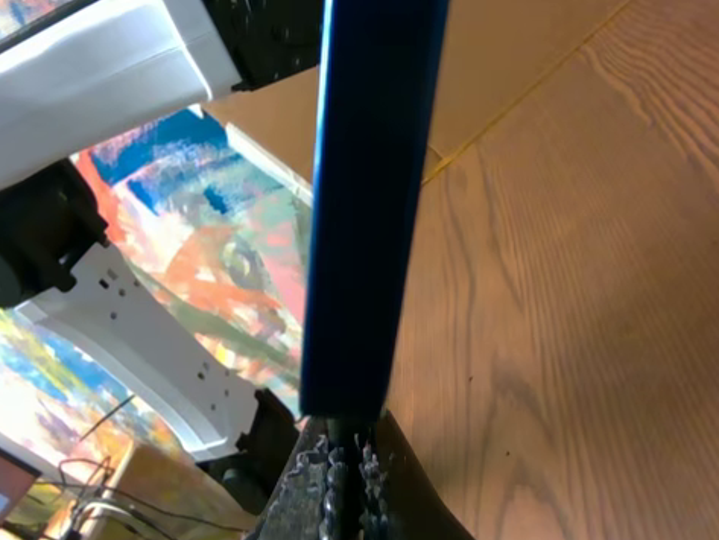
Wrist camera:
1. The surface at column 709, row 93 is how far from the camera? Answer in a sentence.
From the viewpoint of this photo, the surface at column 709, row 93 is 46.4 centimeters away.
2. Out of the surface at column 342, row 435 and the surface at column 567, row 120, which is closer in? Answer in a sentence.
For the surface at column 342, row 435 versus the surface at column 567, row 120, closer to the camera is the surface at column 342, row 435.
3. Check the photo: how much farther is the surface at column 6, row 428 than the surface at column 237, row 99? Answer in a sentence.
The surface at column 6, row 428 is farther from the camera than the surface at column 237, row 99 by 72.7 centimeters.
